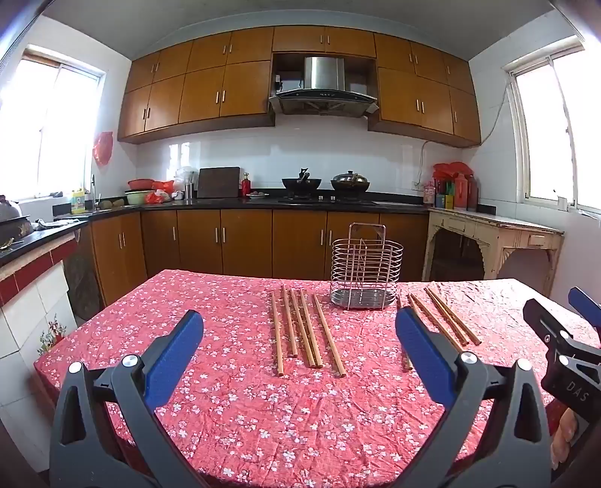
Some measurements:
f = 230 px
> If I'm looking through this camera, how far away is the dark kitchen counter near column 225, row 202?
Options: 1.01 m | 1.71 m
1.71 m
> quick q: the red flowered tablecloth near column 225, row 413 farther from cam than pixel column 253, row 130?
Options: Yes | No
No
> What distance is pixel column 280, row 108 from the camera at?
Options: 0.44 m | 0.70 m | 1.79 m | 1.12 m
1.79 m
